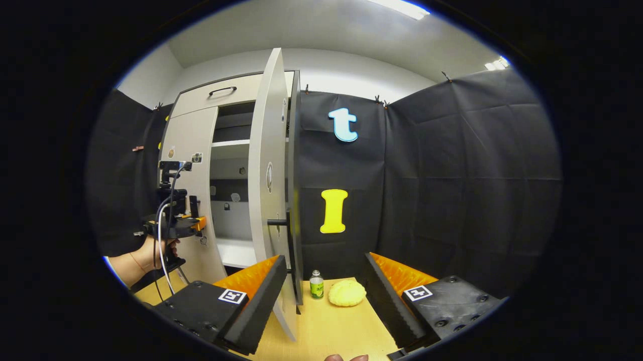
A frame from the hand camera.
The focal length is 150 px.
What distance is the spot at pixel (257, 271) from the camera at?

~4.0 in

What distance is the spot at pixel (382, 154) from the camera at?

~33.4 in

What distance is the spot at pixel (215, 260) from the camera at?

~14.5 in

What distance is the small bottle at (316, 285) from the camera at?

~22.2 in

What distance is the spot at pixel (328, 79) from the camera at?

~27.6 in

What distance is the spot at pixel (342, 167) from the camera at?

~31.7 in

